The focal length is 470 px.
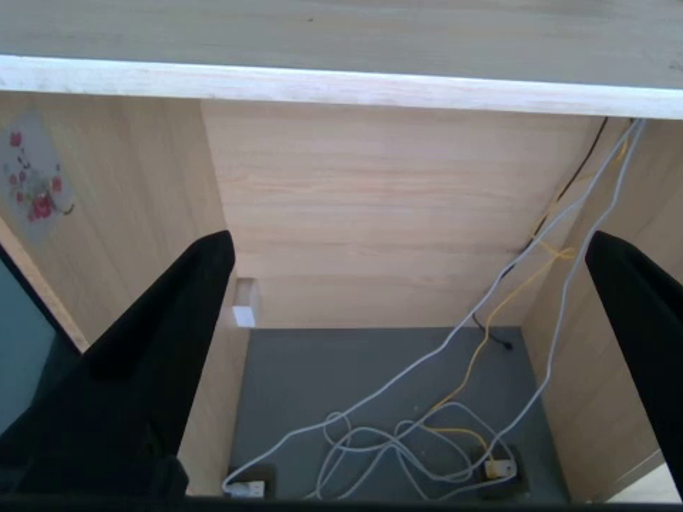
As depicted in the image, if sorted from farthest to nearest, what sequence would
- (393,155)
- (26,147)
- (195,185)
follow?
(393,155)
(195,185)
(26,147)

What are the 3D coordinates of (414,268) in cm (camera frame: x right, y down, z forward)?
(17.1, 2.9, 107.4)

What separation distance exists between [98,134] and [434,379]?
36.29 inches

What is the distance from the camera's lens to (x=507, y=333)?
1.224 meters

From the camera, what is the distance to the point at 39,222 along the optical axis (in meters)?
0.372

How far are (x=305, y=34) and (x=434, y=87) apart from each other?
0.269 ft

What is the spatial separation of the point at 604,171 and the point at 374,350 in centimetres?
66.6

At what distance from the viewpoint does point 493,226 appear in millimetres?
983

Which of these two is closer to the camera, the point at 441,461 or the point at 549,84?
the point at 549,84

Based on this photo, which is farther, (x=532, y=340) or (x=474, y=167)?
(x=532, y=340)

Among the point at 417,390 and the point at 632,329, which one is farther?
the point at 417,390

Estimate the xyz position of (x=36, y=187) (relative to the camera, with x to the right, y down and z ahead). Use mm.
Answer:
(-223, -51, 369)

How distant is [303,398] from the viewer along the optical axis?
112.2cm

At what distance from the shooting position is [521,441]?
1.056 m

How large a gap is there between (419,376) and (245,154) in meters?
0.668

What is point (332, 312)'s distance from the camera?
46.59 inches

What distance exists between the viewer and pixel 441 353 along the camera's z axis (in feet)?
3.899

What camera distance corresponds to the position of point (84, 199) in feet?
1.430

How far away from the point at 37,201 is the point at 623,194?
858mm

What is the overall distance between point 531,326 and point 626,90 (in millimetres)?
1029

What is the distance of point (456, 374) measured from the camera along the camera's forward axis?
1.154 m

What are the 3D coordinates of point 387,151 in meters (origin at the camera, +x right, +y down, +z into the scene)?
(0.086, -0.187, 0.852)

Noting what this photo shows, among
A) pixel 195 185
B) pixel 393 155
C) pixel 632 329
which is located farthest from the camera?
pixel 393 155
